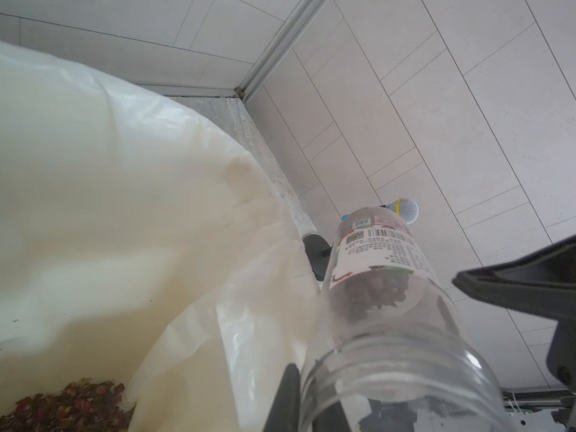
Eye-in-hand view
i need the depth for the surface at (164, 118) 14.1 centimeters.
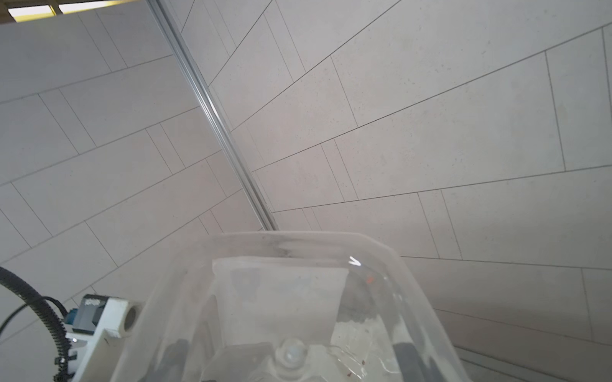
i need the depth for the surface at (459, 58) 33.0 centimeters.
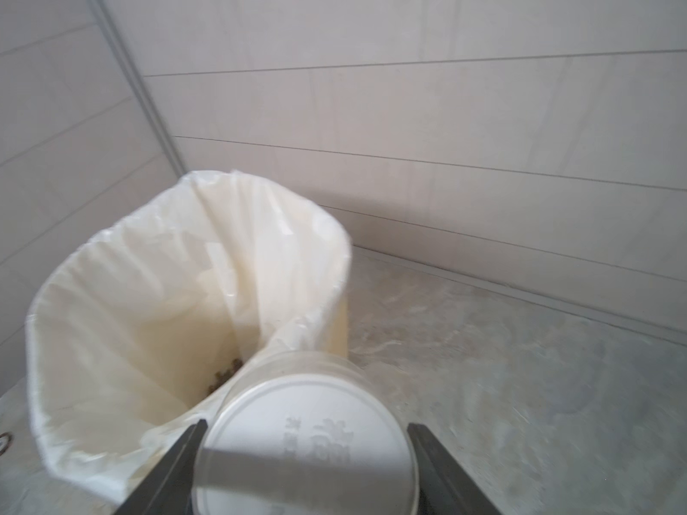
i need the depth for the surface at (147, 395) 26.8 centimeters.
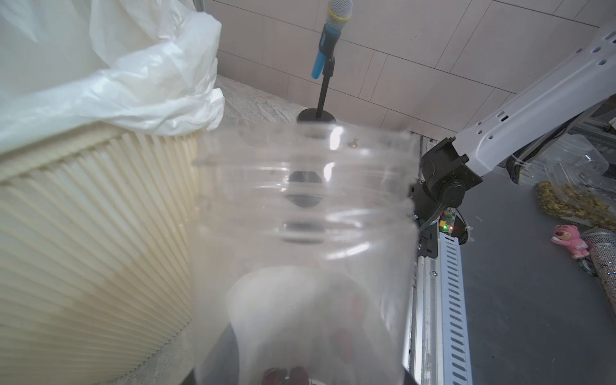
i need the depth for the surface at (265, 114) 60.9 centimeters.
